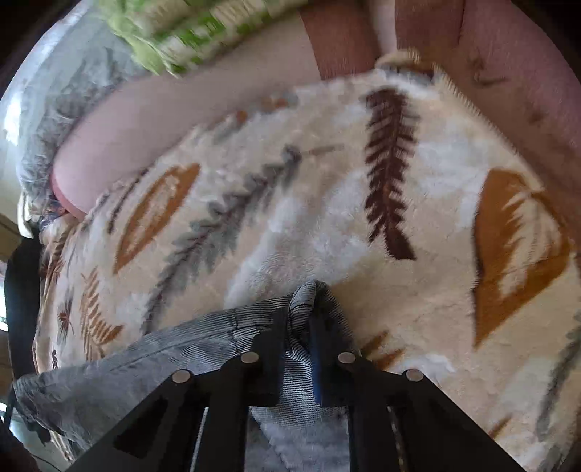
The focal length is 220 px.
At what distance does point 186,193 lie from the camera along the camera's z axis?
0.211 meters

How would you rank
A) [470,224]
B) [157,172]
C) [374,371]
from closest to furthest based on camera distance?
[374,371] → [470,224] → [157,172]

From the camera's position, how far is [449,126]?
0.151m

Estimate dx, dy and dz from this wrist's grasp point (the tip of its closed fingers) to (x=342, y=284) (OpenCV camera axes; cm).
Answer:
(2.8, -1.9, 0.2)

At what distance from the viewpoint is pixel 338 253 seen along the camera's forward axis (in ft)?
0.448

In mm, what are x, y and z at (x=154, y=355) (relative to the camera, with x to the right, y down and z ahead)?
(-107, 76, 134)

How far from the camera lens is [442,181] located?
0.137m

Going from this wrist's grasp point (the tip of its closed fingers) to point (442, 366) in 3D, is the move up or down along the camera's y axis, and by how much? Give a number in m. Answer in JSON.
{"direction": "down", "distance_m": 0.029}

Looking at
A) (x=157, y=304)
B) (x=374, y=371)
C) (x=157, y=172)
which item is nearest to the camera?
(x=374, y=371)

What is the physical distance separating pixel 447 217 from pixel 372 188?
59 millimetres

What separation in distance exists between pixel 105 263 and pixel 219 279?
0.210 metres

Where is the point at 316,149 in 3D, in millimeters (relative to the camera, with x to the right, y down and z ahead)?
(19, -89, 175)

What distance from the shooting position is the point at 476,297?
0.104m

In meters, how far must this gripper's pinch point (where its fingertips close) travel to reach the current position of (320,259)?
0.038

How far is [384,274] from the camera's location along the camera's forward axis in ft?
0.422

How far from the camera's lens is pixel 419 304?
11.6cm

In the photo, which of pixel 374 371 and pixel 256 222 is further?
pixel 256 222

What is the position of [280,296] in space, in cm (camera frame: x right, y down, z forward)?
(-0.8, 2.5, 13.3)

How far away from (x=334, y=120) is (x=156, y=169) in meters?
0.255

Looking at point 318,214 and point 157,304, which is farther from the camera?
point 157,304

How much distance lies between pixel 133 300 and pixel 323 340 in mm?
200

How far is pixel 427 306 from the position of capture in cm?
11.4

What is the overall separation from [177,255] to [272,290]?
0.105m

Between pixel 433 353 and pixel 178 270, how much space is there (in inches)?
7.89

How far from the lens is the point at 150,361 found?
13.4 centimetres

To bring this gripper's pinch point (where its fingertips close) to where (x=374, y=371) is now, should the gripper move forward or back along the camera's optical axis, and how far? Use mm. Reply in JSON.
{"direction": "back", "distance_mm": 60}
